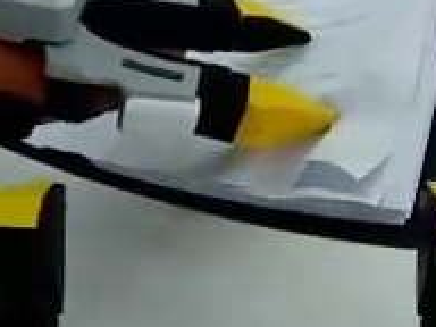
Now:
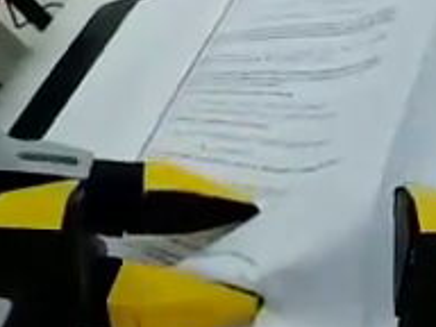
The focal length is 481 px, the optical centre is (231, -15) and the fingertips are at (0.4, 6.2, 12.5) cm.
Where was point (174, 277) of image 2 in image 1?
[272, 87]
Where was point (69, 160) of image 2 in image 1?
out of view
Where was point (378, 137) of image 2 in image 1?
[390, 3]
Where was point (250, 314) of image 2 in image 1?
[328, 124]
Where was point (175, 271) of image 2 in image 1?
[272, 83]
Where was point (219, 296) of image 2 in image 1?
[306, 107]
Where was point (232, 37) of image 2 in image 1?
out of view
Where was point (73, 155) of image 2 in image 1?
out of view
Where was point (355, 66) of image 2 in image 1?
out of view
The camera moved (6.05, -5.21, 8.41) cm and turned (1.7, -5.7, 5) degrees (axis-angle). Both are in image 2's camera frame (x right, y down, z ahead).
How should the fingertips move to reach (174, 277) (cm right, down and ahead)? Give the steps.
In image 1: (272, 87)
Lens distortion: too large to triangulate
Depth by eye: about 13.5 cm
Right of the camera: about -1.8 cm
Down from the camera: about 9.5 cm
From the fingertips = (right, down, depth) - fingertips = (-1.8, 9.5, 13.5) - (0.4, 6.2, 12.5) = (-2.2, 3.3, 1.0) cm
Would the fingertips close on that exact spot? no
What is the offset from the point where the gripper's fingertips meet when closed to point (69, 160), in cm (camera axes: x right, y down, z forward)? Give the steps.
In image 1: out of view, so can't triangulate
Depth by eye: about 18.8 cm
Right of the camera: about -6.9 cm
Down from the camera: about 7.5 cm
From the fingertips = (right, down, depth) - fingertips = (-6.9, 7.5, 18.8) - (0.4, 6.2, 12.5) = (-7.3, 1.3, 6.3) cm
Would the fingertips close on that exact spot? no
